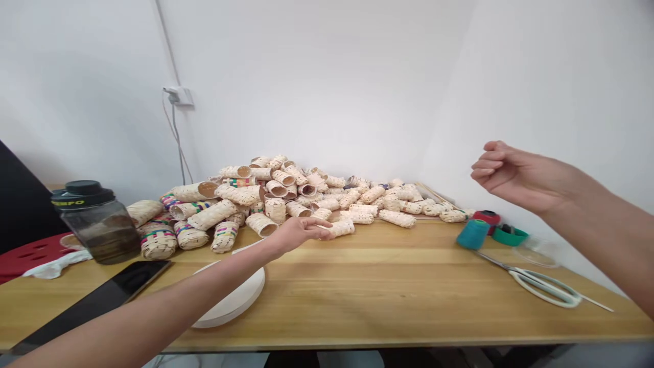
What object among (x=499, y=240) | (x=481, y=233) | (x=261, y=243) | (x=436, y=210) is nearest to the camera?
(x=261, y=243)

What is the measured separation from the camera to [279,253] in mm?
251

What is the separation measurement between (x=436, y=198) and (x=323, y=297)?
0.689 meters

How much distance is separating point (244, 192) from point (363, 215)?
40.3 cm

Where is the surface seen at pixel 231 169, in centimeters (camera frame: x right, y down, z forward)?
(-32.7, -7.1, 56.1)

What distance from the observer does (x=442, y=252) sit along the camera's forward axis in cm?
42.8

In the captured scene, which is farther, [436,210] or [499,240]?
[436,210]

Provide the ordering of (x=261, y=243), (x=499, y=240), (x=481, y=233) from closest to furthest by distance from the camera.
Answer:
(x=261, y=243) → (x=481, y=233) → (x=499, y=240)

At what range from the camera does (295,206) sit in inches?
22.45

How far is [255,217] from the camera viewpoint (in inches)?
19.54

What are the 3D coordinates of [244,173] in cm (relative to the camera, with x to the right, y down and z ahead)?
(-30.3, -5.7, 60.7)

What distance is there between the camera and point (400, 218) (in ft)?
1.792

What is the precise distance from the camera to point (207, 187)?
1.865 feet

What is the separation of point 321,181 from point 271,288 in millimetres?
488

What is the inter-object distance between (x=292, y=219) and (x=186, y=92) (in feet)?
2.954

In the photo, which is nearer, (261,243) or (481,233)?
(261,243)

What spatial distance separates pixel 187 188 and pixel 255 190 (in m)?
0.189

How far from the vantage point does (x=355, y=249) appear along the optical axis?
42.8 centimetres

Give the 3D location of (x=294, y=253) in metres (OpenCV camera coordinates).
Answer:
(-0.078, 0.230, 0.406)

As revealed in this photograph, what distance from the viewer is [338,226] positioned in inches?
18.76

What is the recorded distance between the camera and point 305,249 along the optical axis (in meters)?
0.425

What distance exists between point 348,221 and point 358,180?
0.428m
